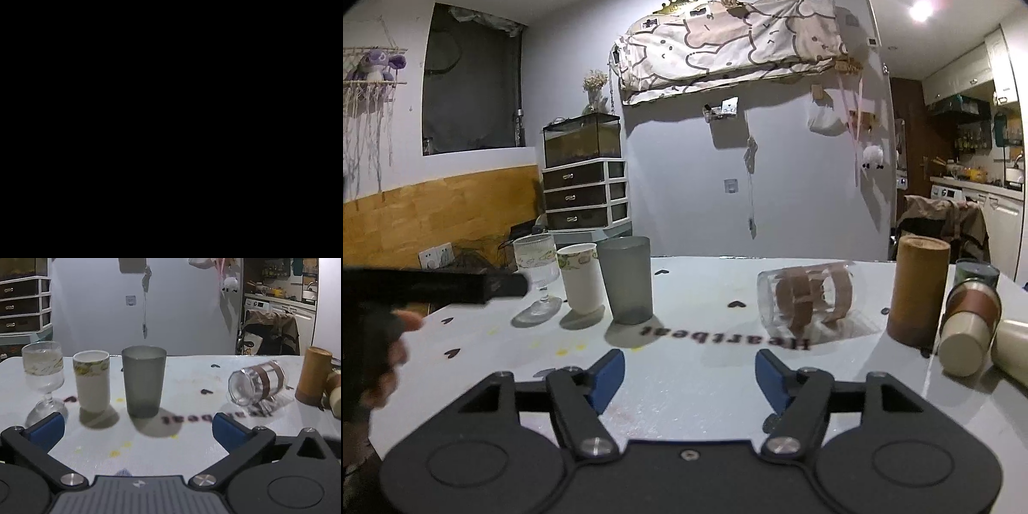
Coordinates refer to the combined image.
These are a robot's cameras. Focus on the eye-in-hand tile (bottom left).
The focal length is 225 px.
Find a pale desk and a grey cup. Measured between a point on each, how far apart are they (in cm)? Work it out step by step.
Pale desk: pixel (186, 446), depth: about 30.5 cm
Grey cup: pixel (143, 381), depth: about 35.5 cm
Difference across the image: about 11.1 cm
Depth difference = 35.5 - 30.5 = 5.0 cm
Total distance = sqrt(difference across the image^2 + depth difference^2) = sqrt(11.1^2 + 5.0^2) = 12.2 cm
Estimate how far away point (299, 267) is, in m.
2.142
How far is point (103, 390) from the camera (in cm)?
37.9
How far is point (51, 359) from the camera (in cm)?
35.0
